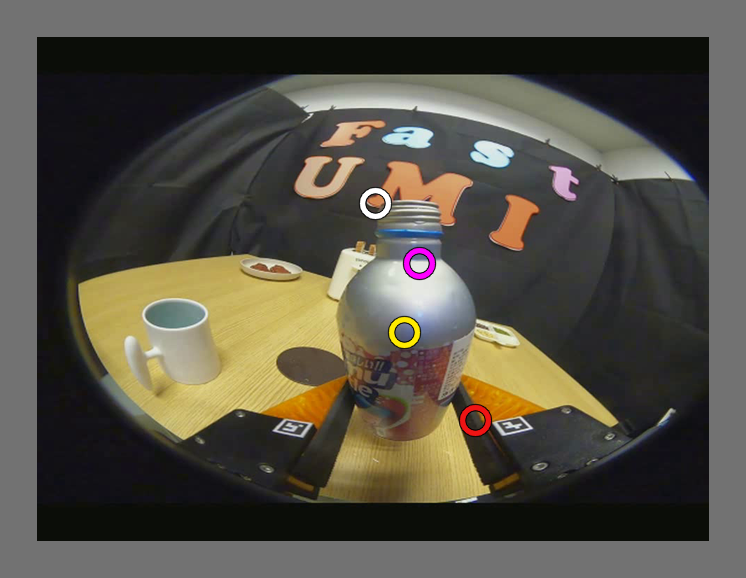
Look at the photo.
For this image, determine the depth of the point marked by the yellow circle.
approximately 8.5 cm
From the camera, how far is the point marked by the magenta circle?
approximately 9.5 cm
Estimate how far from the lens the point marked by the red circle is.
approximately 8.0 cm
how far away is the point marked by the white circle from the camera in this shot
approximately 87.0 cm
